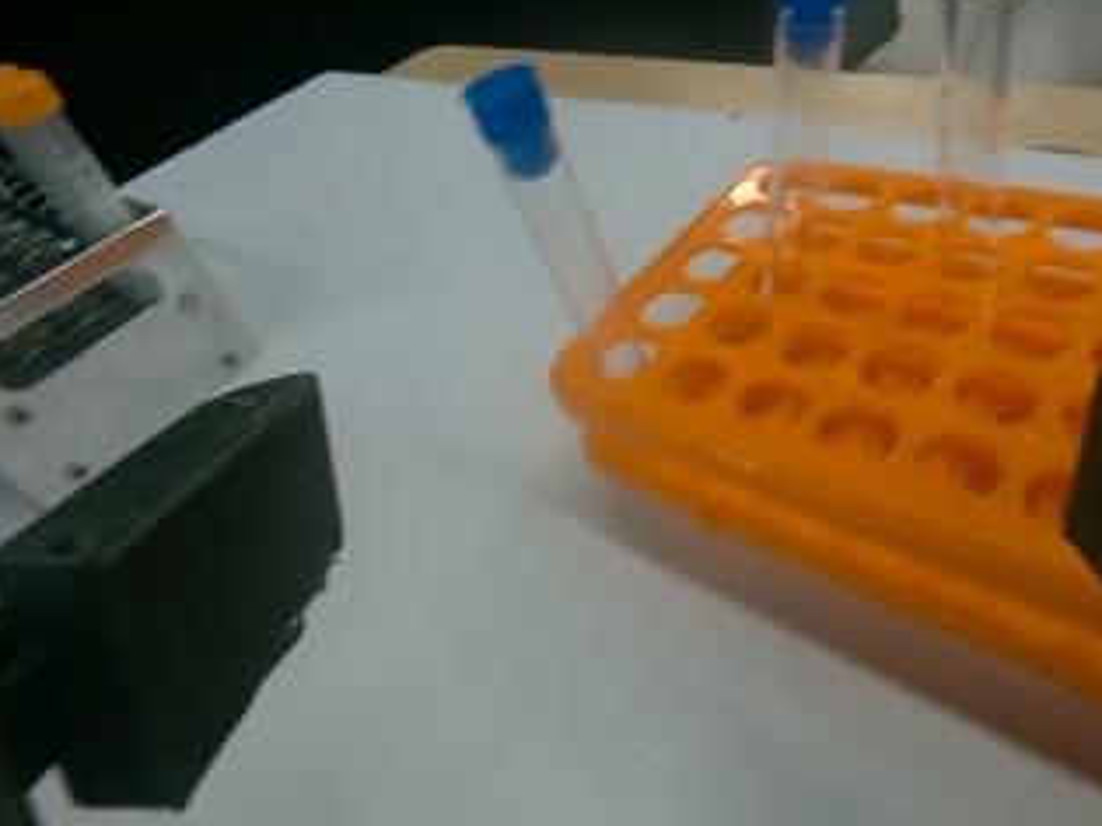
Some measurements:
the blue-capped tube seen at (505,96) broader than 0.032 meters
no

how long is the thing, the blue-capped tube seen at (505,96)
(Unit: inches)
3 inches

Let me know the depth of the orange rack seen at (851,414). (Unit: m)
0.18 meters

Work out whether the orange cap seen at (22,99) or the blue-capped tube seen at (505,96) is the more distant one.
the orange cap

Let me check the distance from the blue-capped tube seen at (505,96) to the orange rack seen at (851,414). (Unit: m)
0.10 meters

